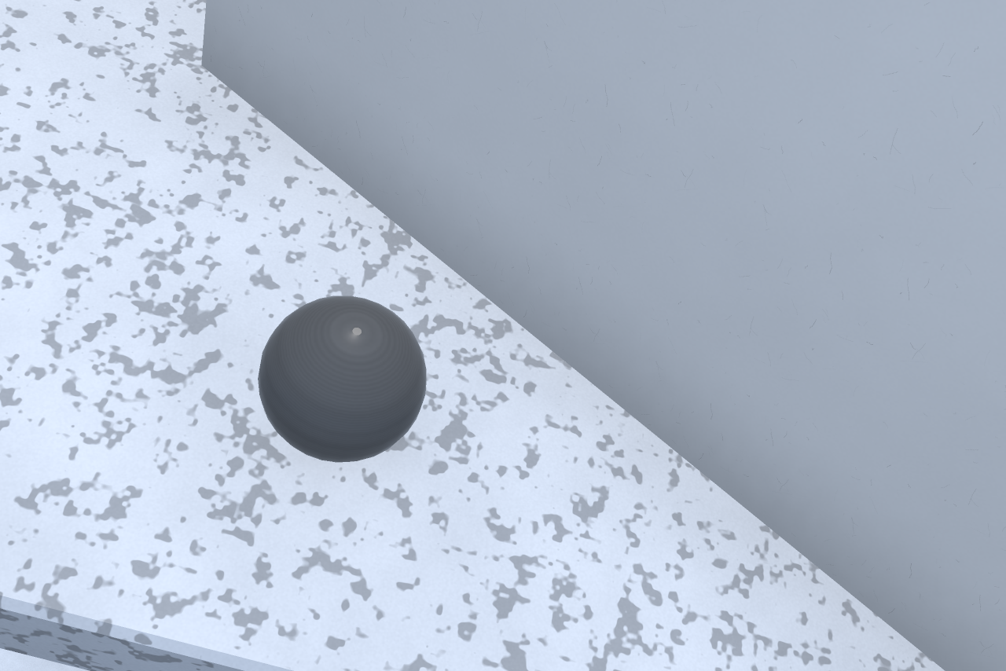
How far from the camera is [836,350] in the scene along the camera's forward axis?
0.828 feet

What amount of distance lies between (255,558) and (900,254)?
0.157 m

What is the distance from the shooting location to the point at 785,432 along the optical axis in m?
0.277

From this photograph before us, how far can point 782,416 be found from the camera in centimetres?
27.4

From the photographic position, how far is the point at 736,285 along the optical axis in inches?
10.23

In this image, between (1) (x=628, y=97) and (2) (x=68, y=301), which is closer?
(1) (x=628, y=97)

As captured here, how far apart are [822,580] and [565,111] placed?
140mm

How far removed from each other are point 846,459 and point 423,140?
0.446ft

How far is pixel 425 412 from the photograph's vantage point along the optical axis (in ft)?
0.957

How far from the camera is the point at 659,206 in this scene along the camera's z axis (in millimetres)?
261

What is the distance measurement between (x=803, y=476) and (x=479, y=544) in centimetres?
8.3

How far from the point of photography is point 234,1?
0.315 m

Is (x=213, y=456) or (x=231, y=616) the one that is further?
(x=213, y=456)

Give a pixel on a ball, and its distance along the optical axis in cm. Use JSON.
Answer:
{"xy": [342, 379], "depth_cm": 24.7}

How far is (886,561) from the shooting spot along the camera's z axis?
28.0cm

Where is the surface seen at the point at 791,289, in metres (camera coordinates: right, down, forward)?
(0.065, -0.010, 0.251)

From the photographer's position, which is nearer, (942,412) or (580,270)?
(942,412)

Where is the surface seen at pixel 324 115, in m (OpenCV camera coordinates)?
(-0.051, -0.063, 0.319)
